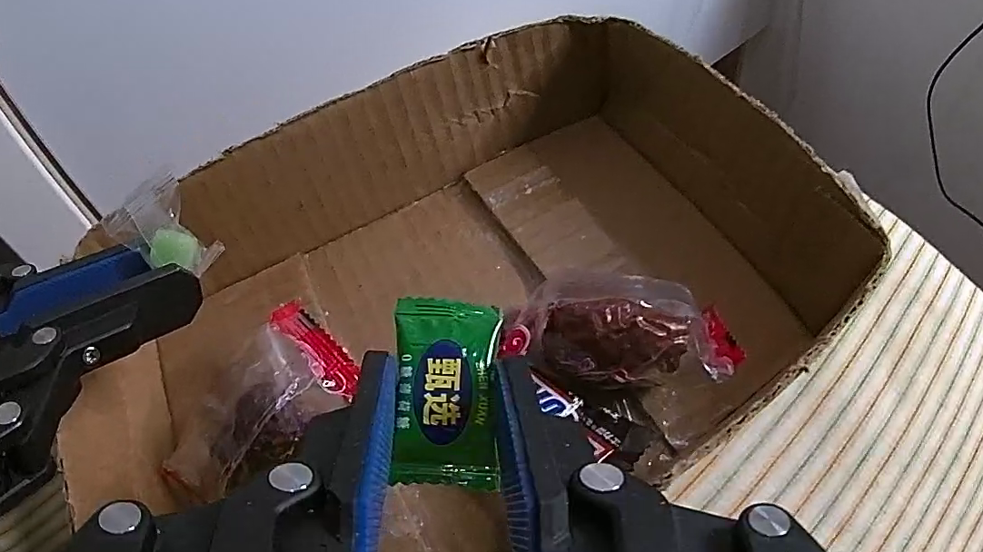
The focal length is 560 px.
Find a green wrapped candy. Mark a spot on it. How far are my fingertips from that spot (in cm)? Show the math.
Where the fingertips would meet: at (442, 383), depth ≈ 12.9 cm
Green wrapped candy: at (442, 410), depth ≈ 11.2 cm
Ahead = object depth − fingertip depth = 11.2 − 12.9 = -1.7 cm
Right of the fingertips ≈ 0.0 cm
Down from the fingertips ≈ 0.1 cm
Distance = √(ahead² + right² + down²) = √((-1.7)² + 0.0² + 0.1²) = 1.7 cm
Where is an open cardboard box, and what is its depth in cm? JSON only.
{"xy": [707, 129], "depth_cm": 20.4}
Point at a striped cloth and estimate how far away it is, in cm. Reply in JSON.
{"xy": [888, 382], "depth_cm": 16.0}
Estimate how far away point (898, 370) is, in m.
0.161
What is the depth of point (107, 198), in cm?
23.2
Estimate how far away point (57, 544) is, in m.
0.169
